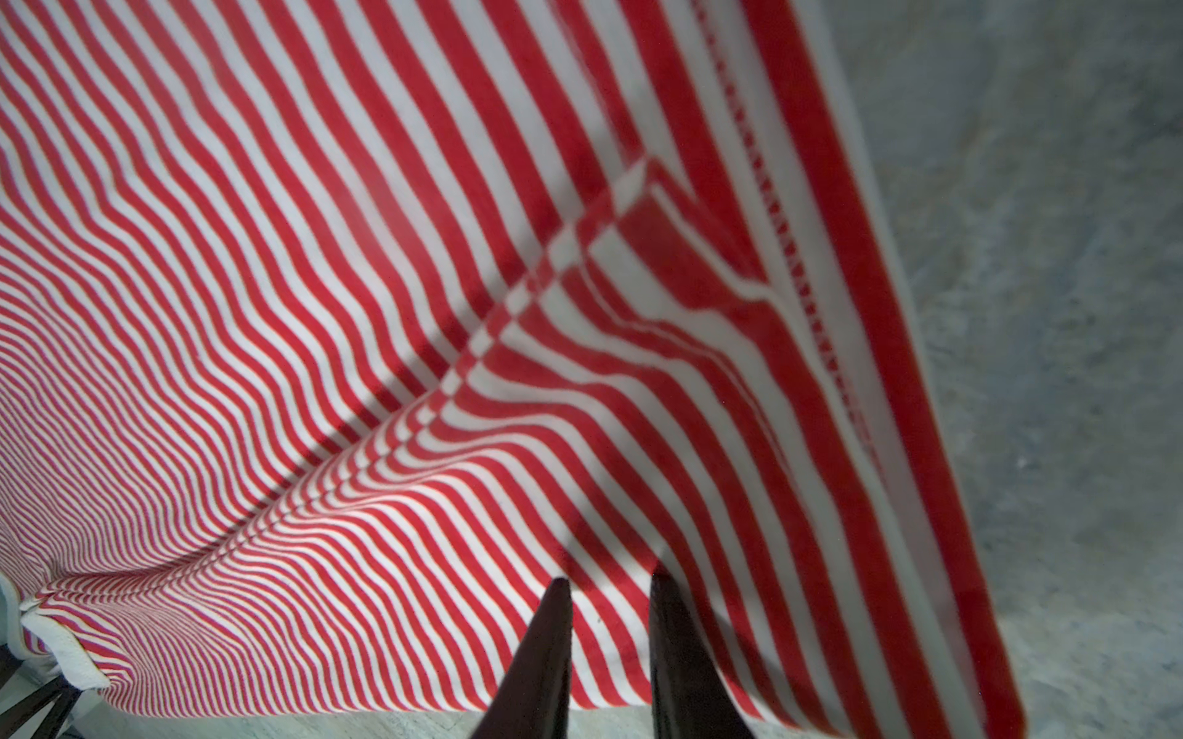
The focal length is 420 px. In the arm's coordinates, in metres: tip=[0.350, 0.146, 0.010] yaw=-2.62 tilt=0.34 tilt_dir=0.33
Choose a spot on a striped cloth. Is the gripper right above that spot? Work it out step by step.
Striped cloth: pixel (453, 309)
Spot straight below the gripper: (605, 584)
Gap right in the picture ≈ -0.033 m
Gap up in the picture ≈ 0.059 m
Picture right, in the arm's axes = (cos(yaw), sin(yaw)) = (cos(-2.62), sin(-2.62)) = (-0.867, -0.498)
Picture up, in the arm's axes = (-sin(yaw), cos(yaw)) = (0.498, -0.867)
Move = gap right × picture right + gap up × picture up = -0.033 × (-0.867, -0.498) + 0.059 × (0.498, -0.867) = (0.058, -0.035) m
Goal = tip + move = (0.350, 0.146) + (0.058, -0.035) = (0.408, 0.111) m
Distance to move = √(0.058² + (-0.035)²) = 0.068 m
Lined up (within 0.02 m)? 0.068 ≥ 0.02, so no
